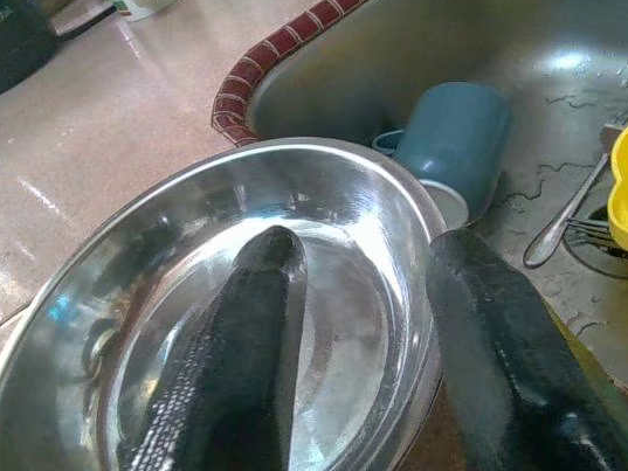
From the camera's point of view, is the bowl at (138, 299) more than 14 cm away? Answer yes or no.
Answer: yes
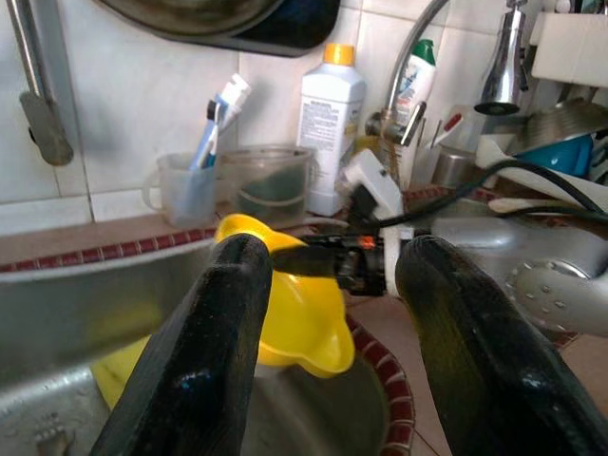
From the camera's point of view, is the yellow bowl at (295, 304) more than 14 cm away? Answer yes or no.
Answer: yes
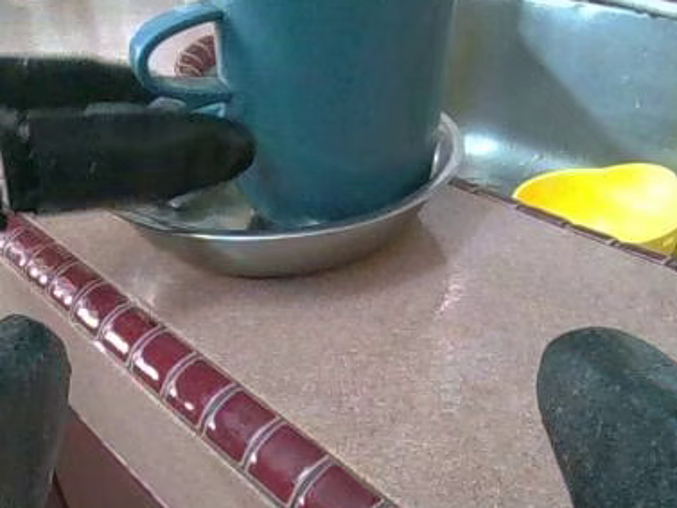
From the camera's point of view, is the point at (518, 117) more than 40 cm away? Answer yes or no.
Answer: yes
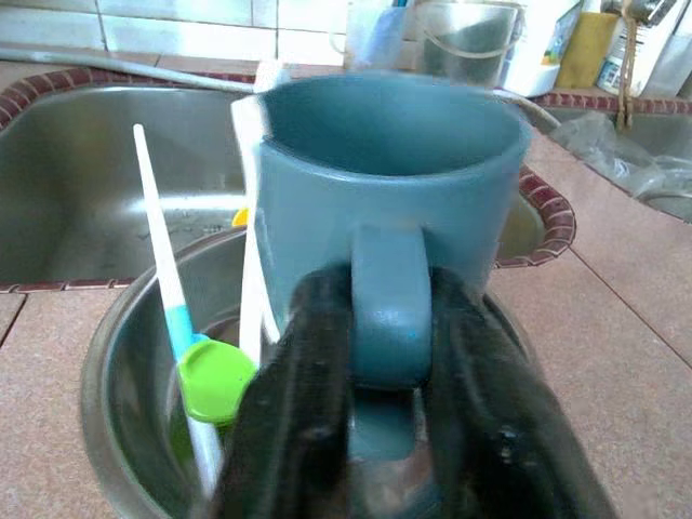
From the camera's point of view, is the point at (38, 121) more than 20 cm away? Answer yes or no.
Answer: yes
